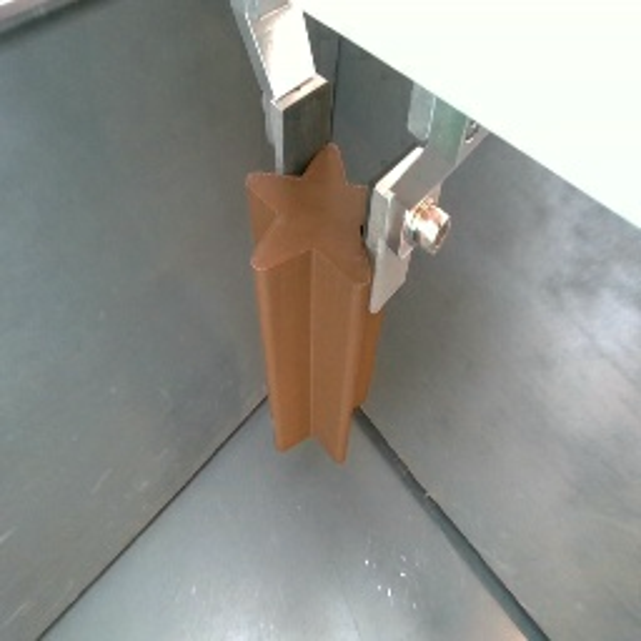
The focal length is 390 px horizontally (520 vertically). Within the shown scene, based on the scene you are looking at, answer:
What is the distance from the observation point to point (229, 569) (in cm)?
25.3

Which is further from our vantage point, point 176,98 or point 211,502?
point 211,502

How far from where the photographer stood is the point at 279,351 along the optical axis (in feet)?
0.480

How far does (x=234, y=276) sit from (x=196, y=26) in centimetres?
11.8

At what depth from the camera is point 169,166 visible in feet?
0.783

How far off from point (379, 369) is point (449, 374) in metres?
0.048

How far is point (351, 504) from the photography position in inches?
10.79

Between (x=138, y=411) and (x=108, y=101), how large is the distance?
0.451 feet

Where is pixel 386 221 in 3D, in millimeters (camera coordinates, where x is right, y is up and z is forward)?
(21, 22, 112)

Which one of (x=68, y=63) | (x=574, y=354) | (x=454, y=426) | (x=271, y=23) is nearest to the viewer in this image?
(x=271, y=23)

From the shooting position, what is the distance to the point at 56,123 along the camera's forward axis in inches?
8.09

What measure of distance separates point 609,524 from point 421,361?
0.125 meters

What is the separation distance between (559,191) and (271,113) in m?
0.187

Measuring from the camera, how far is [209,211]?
255mm

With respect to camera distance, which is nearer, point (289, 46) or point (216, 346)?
point (289, 46)

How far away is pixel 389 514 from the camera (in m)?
0.272

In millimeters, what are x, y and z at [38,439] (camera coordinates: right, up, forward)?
(-152, -48, 216)

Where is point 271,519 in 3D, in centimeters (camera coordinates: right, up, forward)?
(-2.8, -10.0, 26.7)

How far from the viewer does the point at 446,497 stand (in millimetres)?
263

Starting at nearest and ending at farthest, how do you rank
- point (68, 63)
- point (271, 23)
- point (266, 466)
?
point (271, 23) < point (68, 63) < point (266, 466)

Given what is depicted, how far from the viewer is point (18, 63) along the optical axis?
19.5 cm

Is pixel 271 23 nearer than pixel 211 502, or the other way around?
pixel 271 23

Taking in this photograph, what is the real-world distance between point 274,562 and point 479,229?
0.211 metres
